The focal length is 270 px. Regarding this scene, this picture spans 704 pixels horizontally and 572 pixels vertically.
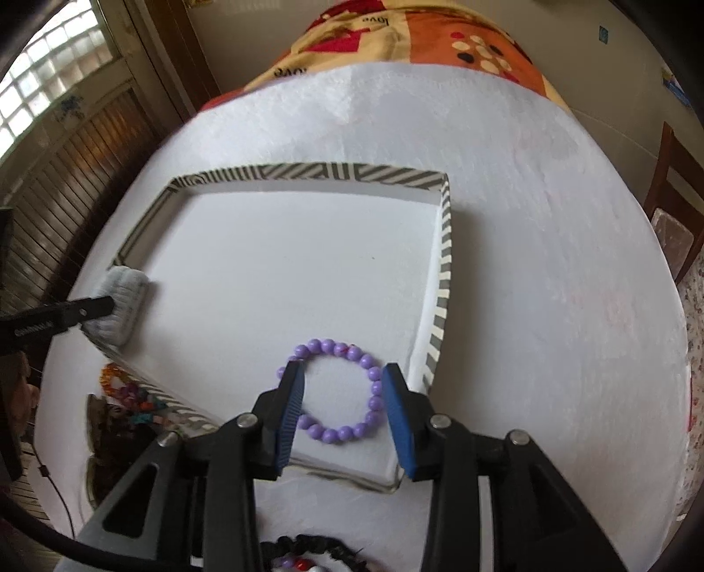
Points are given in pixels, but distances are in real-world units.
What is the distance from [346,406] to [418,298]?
3.45 inches

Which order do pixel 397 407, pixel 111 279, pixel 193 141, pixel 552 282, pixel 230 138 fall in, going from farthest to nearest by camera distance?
pixel 193 141, pixel 230 138, pixel 111 279, pixel 552 282, pixel 397 407

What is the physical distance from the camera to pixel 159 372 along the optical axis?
18.7cm

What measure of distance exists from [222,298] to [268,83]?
1.127ft

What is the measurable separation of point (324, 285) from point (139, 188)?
427mm

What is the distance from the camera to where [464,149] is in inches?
9.22

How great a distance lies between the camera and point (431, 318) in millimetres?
166

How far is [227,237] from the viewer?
0.807 feet

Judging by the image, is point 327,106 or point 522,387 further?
point 327,106

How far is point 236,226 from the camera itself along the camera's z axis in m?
0.250

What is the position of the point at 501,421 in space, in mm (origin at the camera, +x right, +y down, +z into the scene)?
(100, 76, 135)

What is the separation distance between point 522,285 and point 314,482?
0.201 meters

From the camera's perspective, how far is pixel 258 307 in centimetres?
20.0

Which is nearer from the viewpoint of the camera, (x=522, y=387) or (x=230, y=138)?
(x=522, y=387)

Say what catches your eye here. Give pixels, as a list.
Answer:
- lilac beaded bracelet [339,392]

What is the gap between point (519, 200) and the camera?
0.212 meters

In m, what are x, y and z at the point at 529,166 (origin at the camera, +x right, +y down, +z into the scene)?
(0.209, -0.148, 0.218)

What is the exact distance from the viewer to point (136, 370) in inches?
7.44
